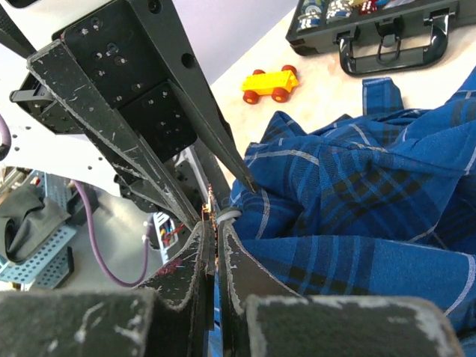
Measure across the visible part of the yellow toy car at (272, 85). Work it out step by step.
Actual size ≈ 10.3 cm
Edge pixels: (243, 90), (298, 81)
Size in the image = √((298 − 243)² + (90 − 81)²) = 56 px
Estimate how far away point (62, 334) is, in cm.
3.1
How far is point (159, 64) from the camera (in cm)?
19.1
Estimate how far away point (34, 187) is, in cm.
82.2
